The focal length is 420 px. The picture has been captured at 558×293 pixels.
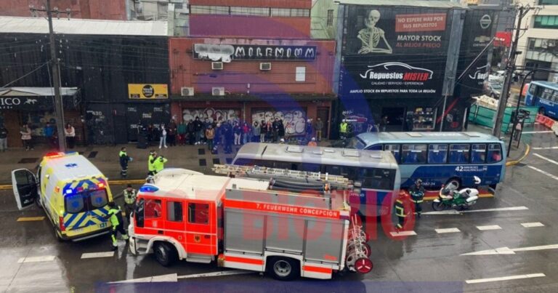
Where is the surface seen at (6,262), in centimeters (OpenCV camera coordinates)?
(-805, 344, 1241)

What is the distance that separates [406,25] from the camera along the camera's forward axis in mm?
25219

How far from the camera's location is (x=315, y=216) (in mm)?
11250

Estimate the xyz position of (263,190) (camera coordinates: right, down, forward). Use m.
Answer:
(-0.44, 1.23, 11.82)

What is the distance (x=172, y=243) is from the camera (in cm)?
1198

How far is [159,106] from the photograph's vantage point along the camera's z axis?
23.8 m

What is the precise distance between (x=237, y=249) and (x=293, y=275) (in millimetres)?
1809

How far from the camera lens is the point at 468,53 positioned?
86.9 ft

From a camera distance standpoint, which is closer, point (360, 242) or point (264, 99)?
point (360, 242)

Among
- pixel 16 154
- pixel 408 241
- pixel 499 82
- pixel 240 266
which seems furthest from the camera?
pixel 499 82

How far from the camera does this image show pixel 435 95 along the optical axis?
27188 mm

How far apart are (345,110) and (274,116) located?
4.52m

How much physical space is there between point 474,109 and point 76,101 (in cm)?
2809

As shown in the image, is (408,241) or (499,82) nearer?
(408,241)

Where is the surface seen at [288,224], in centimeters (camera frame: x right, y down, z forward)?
(27, 211, 1140)

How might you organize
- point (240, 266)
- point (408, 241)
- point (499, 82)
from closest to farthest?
point (240, 266) < point (408, 241) < point (499, 82)

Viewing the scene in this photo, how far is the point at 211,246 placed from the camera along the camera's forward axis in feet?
38.8

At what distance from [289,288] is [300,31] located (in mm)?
16433

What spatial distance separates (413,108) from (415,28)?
508 centimetres

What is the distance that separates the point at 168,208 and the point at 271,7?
1554cm

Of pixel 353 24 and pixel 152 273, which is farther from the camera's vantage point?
pixel 353 24

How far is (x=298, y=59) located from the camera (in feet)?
79.9

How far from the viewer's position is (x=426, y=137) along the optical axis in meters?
18.5
